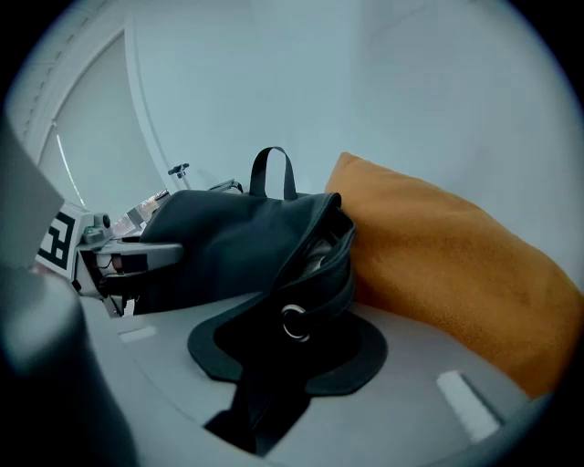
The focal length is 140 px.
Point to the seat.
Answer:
(447, 265)

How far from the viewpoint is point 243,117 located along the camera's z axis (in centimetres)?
75.3

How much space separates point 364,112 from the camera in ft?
1.643

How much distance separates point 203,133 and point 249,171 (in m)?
0.446

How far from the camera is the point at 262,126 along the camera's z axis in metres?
0.812

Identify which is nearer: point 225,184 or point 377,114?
point 377,114

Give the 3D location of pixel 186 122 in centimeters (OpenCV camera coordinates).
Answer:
(-73.6, -75.1, 67.7)

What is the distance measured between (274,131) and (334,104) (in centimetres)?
47.3

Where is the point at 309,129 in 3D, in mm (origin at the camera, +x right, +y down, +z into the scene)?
(99, -548, 658)

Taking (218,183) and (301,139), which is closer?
(301,139)

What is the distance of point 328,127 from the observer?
58.2cm

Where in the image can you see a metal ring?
(294,322)

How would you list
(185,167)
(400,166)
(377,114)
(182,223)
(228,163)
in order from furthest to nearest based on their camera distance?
1. (228,163)
2. (185,167)
3. (400,166)
4. (377,114)
5. (182,223)

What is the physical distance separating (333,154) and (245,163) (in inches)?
25.16

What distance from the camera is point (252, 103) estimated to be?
2.330ft

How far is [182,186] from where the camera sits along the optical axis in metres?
0.925

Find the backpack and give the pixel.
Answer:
(227,252)

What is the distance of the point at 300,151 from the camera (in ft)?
2.675

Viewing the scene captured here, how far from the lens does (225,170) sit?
0.940 meters

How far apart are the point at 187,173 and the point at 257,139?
2.004ft
